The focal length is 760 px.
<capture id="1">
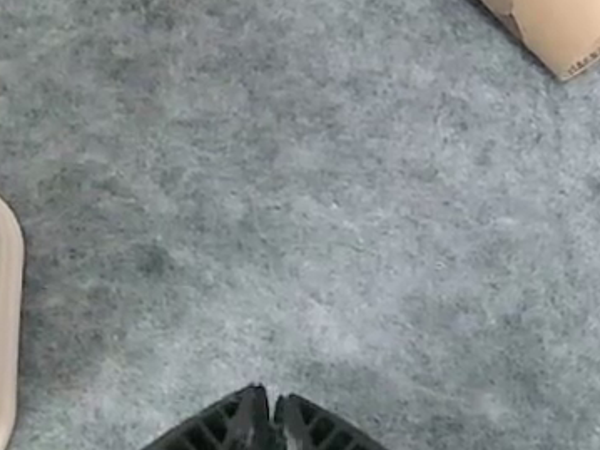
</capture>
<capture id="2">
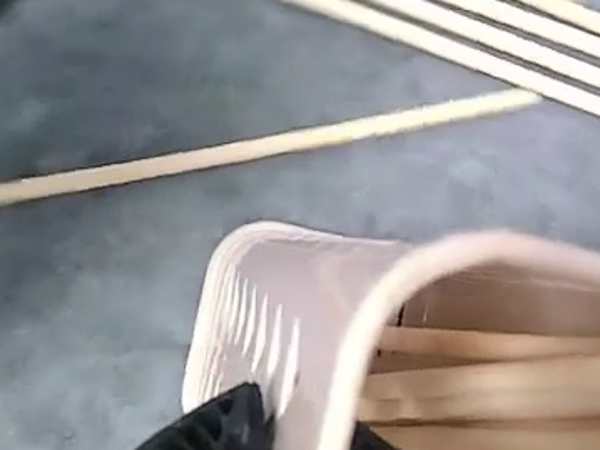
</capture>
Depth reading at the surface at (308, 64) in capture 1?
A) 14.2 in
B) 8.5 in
B
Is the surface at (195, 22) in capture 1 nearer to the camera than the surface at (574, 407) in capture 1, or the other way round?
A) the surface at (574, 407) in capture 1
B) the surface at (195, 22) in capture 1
A
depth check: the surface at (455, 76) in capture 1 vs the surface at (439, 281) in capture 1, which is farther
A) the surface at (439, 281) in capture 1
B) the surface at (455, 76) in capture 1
B
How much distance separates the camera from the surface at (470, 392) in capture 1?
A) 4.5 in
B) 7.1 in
B
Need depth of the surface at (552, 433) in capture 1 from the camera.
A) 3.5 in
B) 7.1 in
B
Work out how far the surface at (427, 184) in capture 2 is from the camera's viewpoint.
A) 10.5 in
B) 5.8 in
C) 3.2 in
A
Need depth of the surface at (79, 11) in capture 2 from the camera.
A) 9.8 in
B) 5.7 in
A
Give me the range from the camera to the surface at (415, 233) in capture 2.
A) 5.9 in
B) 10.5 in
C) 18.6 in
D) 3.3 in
B
